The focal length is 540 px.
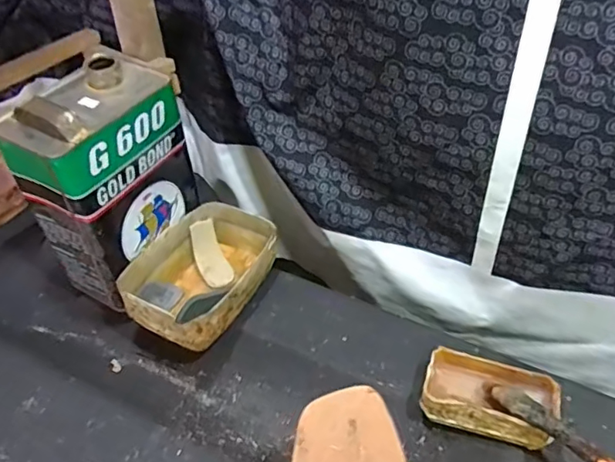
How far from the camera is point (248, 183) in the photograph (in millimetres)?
929

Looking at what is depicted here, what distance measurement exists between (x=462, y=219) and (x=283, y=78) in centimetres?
31.2

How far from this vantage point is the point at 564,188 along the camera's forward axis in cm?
62.3

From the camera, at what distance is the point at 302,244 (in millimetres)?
1017

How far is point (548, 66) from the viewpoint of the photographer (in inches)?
22.08

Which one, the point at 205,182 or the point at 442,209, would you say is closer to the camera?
the point at 442,209

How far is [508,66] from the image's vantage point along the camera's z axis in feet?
1.889

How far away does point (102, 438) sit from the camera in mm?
543

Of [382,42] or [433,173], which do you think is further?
[433,173]

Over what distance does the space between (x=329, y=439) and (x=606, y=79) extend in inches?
17.23

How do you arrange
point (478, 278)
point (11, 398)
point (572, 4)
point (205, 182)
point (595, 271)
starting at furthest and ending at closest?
point (205, 182) → point (478, 278) → point (595, 271) → point (11, 398) → point (572, 4)

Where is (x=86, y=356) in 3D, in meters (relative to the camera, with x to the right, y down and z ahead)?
(-0.256, 0.145, 0.634)

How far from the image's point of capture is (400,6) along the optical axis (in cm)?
57.7

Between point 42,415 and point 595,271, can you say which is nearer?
point 42,415

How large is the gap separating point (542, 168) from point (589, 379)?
401mm

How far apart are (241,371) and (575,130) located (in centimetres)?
45.3

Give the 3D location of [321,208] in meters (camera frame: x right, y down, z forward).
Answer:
(0.021, -0.033, 0.802)

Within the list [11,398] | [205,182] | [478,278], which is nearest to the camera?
[11,398]

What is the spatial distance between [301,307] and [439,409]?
0.207m

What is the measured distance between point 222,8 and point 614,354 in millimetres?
722

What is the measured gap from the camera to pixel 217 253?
70.1 centimetres

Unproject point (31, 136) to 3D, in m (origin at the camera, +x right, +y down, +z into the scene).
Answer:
(-0.263, -0.090, 0.525)

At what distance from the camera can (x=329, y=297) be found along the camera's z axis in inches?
25.91
